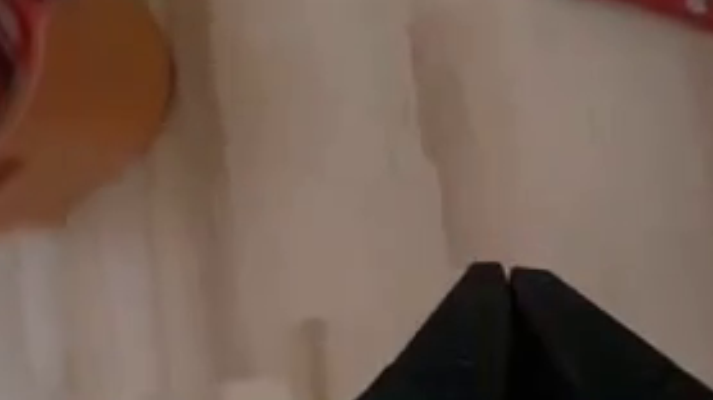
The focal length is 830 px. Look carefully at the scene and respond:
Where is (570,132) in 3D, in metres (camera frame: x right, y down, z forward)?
(0.102, -0.032, 0.385)

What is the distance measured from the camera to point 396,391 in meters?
0.071

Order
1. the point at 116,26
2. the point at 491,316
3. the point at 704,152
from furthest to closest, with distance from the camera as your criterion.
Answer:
the point at 116,26, the point at 704,152, the point at 491,316

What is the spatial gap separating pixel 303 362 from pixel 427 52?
16.9cm

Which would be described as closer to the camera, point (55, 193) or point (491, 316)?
point (491, 316)

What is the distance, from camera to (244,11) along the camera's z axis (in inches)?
17.94

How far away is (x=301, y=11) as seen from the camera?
17.43 inches

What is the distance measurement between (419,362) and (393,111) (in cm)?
34.9

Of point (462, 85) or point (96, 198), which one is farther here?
point (96, 198)

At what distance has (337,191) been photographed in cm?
42.9

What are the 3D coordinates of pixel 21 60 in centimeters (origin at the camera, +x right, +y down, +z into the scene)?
(-16.5, -7.0, 42.8)

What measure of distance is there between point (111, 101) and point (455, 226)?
6.91 inches

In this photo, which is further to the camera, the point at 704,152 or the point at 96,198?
the point at 96,198

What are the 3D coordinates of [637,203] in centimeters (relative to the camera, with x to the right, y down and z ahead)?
(13.0, 0.2, 37.2)

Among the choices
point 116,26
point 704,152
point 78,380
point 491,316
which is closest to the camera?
point 491,316

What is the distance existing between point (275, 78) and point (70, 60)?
11.1 cm

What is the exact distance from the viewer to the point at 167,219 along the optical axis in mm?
466

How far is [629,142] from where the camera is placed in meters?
0.375

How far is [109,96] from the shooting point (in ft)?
1.339

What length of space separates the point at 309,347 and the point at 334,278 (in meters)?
0.038

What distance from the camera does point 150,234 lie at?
1.540 ft

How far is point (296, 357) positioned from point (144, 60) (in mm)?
171

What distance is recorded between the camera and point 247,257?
446 millimetres
